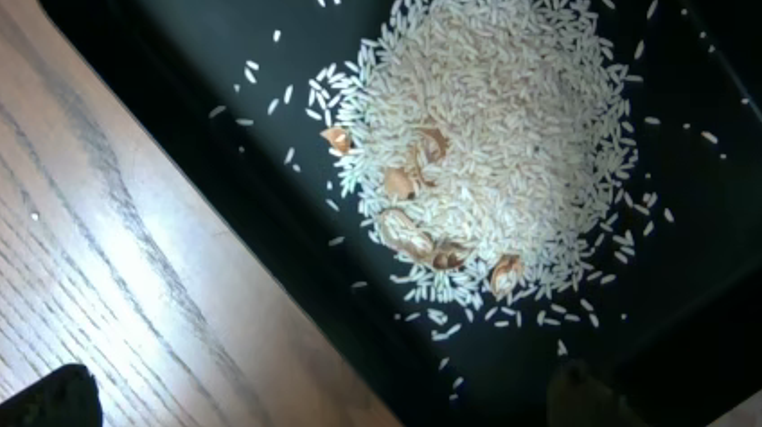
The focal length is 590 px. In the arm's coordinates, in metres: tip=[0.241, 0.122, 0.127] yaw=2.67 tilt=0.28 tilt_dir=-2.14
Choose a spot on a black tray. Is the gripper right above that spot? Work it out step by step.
Black tray: at (750, 284)
Spot straight below the gripper: (309, 213)
Offset right in the image ≈ 0.178 m
Offset up in the image ≈ -0.027 m
Image right, in the arm's axes = (cos(yaw), sin(yaw)) = (cos(2.67), sin(2.67)) = (-0.891, 0.454)
Image up, in the arm's axes = (-sin(yaw), cos(yaw)) = (-0.454, -0.891)
Move = offset right · image right + offset up · image up = 0.178 · (-0.891, 0.454) + (-0.027) · (-0.454, -0.891) = (-0.146, 0.105) m
Goal = tip + move = (0.241, 0.122) + (-0.146, 0.105) = (0.095, 0.227) m
Distance to move = √((-0.146)² + 0.105²) = 0.180 m
Lined up (within 0.02 m)? 0.180 ≥ 0.02, so no
